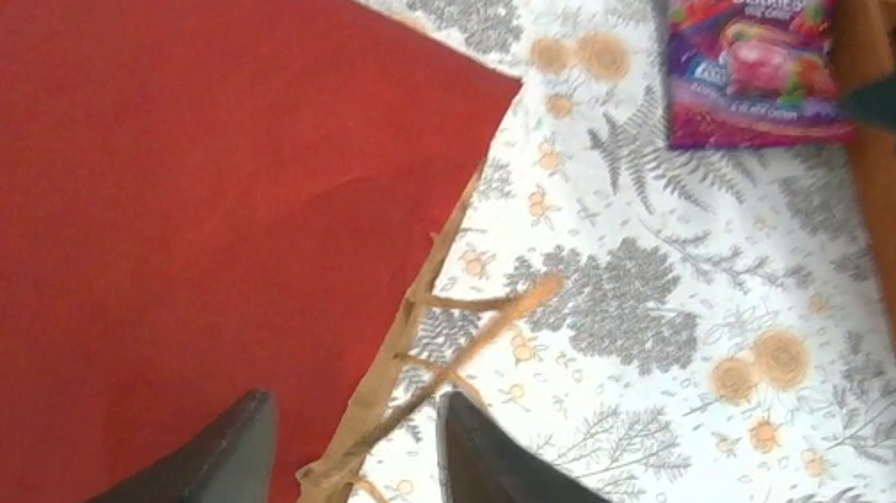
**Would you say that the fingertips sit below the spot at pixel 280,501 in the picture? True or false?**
False.

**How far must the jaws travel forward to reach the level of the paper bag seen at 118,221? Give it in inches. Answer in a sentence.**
Along the gripper's pointing direction, the paper bag seen at 118,221 lies ahead of the fingertips by 3.9 inches.

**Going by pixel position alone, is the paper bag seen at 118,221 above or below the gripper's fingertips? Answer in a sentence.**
In the shot, the paper bag seen at 118,221 is above the gripper's fingertips.

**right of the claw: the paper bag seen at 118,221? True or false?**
False

